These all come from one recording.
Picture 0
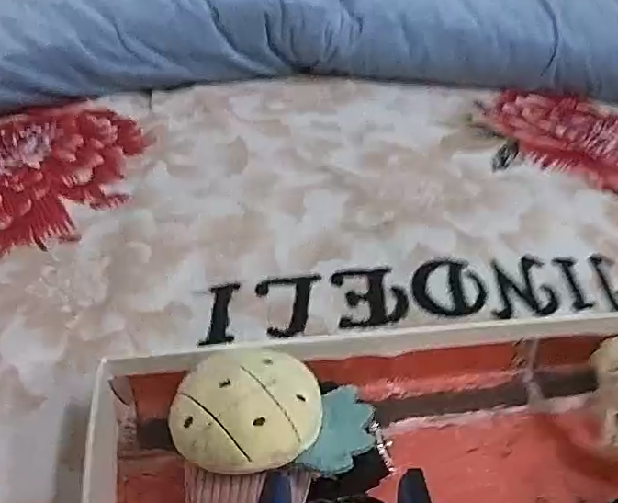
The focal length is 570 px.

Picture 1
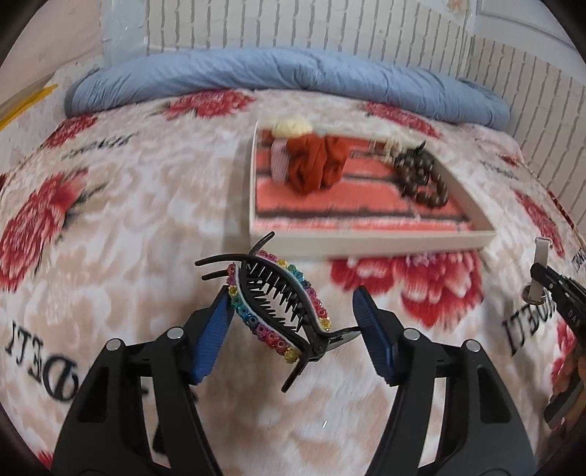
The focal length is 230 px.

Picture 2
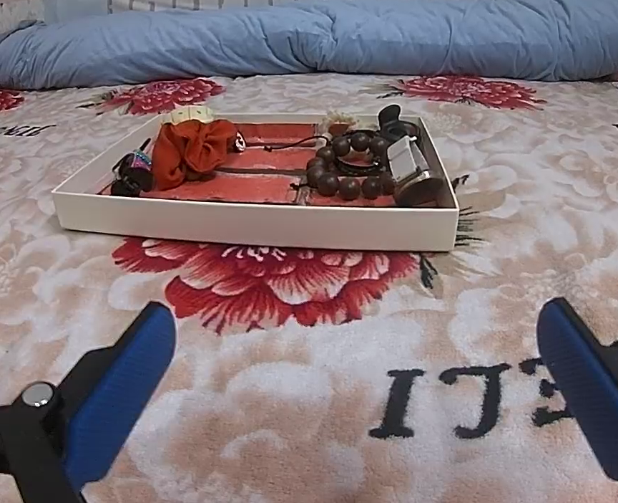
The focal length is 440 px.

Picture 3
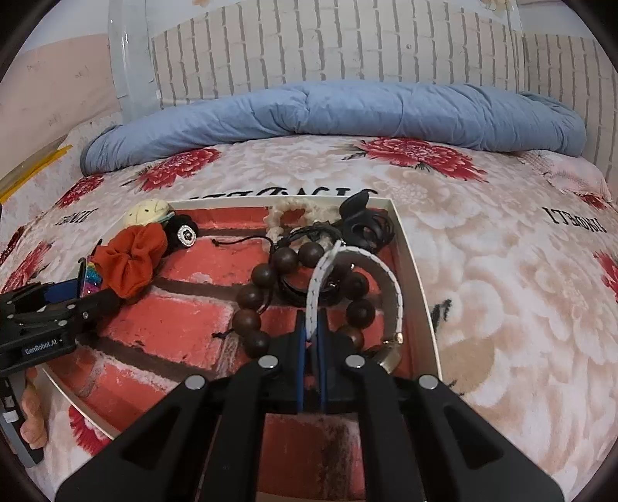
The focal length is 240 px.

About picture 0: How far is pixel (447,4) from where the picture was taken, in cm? From where the picture was taken, pixel (447,4) is about 59.2 cm away.
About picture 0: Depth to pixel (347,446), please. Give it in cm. The camera is separated from pixel (347,446) by 20.2 cm.
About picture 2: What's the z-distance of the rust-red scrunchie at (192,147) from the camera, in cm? Relative to the camera, the rust-red scrunchie at (192,147) sits at a depth of 39.7 cm.
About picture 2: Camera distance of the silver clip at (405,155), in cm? The silver clip at (405,155) is at a depth of 34.6 cm.
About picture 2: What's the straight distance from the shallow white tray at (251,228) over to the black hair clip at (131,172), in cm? The 3D distance between the shallow white tray at (251,228) and the black hair clip at (131,172) comes to 13.5 cm.
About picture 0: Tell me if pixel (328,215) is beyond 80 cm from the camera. No
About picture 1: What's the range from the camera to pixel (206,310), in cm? The image puts pixel (206,310) at a depth of 8.6 cm.
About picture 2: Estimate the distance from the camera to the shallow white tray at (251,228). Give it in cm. The z-distance from the camera to the shallow white tray at (251,228) is 31.6 cm.
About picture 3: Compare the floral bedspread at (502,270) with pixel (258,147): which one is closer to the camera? Comparing the floral bedspread at (502,270) with pixel (258,147), the nearer to the camera is the floral bedspread at (502,270).
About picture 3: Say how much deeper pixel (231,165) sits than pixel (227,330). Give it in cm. Pixel (231,165) sits deeper in the scene than pixel (227,330), by 27.1 cm.
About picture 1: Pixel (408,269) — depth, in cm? Along the camera's viewing axis, pixel (408,269) is 20.9 cm out.
